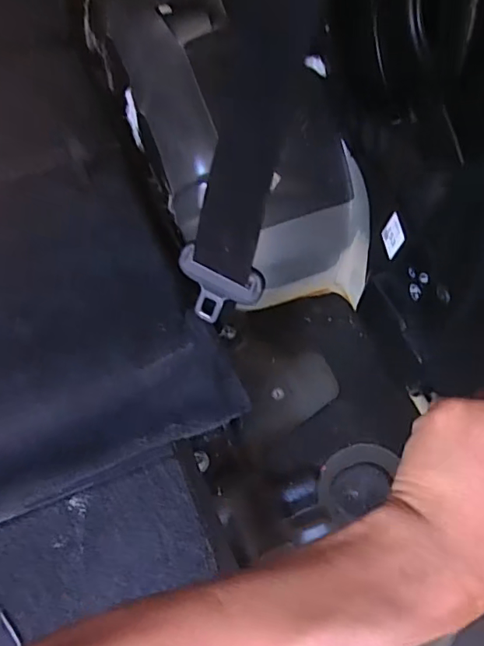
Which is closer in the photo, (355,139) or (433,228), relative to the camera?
(433,228)

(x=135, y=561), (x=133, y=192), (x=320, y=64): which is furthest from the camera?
(x=133, y=192)

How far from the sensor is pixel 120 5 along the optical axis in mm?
626

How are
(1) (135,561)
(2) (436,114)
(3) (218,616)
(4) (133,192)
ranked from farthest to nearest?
1. (4) (133,192)
2. (1) (135,561)
3. (2) (436,114)
4. (3) (218,616)

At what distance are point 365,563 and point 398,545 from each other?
1.6cm

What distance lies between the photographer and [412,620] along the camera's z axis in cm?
20.4

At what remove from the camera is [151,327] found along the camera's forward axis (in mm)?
542

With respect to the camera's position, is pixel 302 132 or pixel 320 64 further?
pixel 302 132

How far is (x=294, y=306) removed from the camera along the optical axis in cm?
72.2

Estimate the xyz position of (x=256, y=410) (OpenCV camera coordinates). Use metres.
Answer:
(0.018, 0.108, 0.643)

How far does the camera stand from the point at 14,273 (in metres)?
0.56

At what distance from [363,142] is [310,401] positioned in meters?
0.31

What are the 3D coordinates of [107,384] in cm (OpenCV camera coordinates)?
(-13.4, 6.2, 51.7)

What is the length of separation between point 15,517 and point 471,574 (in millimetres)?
392

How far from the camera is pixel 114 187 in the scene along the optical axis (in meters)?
0.65

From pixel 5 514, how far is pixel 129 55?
535 millimetres

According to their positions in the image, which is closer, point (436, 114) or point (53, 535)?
point (436, 114)

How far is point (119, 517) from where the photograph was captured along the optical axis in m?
0.46

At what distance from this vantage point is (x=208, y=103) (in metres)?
0.59

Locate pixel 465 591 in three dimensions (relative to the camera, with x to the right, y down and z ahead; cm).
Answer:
(9.2, 11.1, 21.3)

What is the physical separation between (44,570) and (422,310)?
408 mm

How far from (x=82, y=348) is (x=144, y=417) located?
0.09m

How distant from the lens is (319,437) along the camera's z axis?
62.6 centimetres
